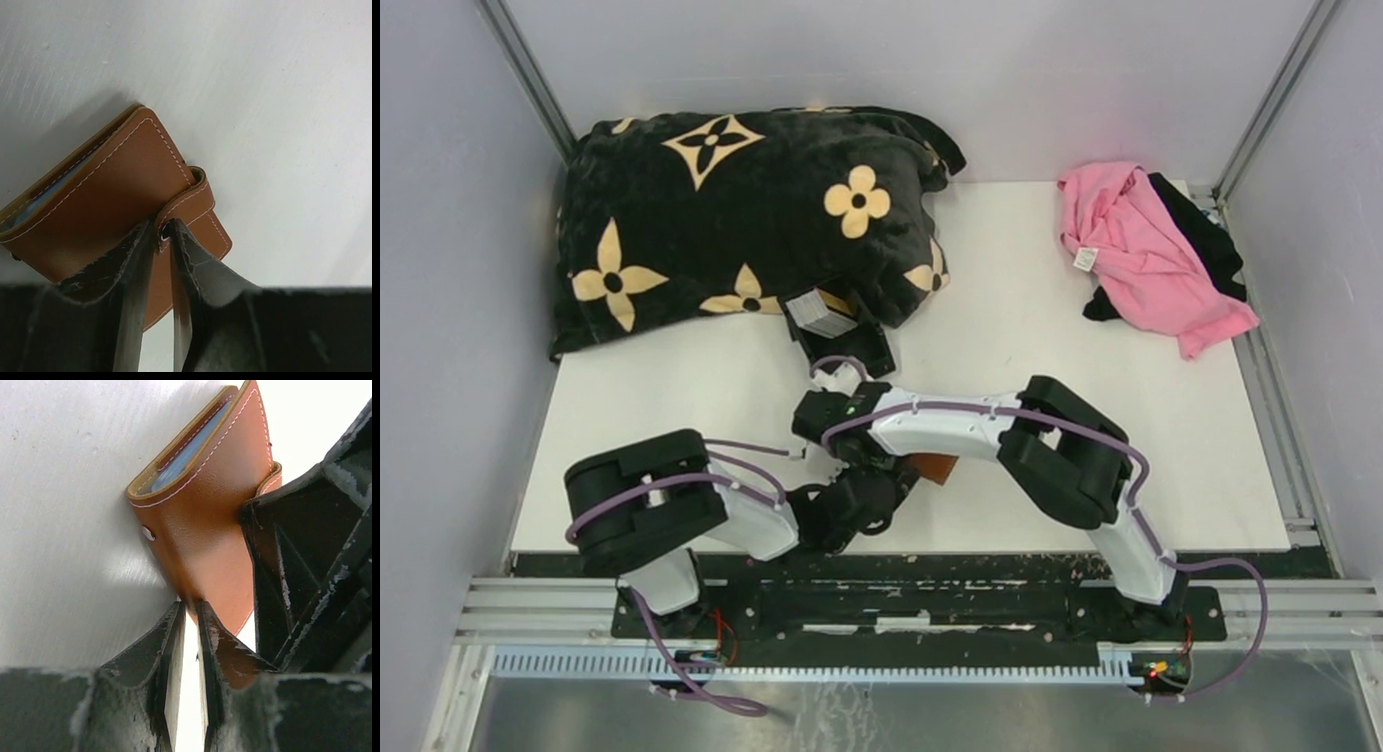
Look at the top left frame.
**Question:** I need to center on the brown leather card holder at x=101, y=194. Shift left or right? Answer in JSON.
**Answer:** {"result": "left"}

